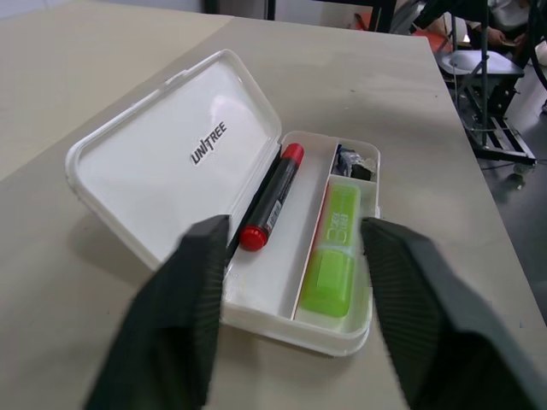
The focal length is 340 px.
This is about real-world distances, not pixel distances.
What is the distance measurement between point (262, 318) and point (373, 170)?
0.174 meters

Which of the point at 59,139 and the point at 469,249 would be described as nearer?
the point at 469,249

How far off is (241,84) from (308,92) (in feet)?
0.591

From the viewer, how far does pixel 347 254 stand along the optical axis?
7.91 inches

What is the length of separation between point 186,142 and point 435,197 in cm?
20.3

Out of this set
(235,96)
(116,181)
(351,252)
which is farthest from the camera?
(235,96)

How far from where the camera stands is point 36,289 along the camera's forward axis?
0.625 ft

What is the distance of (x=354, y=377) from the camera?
0.524ft

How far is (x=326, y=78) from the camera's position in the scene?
474 mm

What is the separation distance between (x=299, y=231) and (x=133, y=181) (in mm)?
115

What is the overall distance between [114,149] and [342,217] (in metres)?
0.146

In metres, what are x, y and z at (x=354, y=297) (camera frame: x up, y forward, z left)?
(-0.052, 0.190, -0.046)

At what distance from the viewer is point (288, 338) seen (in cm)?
16.8

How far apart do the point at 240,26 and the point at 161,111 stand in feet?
1.895

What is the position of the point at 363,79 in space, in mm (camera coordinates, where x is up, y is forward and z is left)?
(184, 482, -132)

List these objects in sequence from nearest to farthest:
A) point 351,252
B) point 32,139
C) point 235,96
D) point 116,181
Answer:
point 116,181 → point 351,252 → point 235,96 → point 32,139

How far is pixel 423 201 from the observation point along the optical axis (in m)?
0.273

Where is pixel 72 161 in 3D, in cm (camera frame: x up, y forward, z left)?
(2.0, 14.8, 8.8)

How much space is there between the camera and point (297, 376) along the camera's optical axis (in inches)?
6.25

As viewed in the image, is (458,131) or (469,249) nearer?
(469,249)

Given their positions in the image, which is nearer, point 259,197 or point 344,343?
point 344,343

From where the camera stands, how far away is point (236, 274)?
201mm

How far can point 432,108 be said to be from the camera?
416 mm
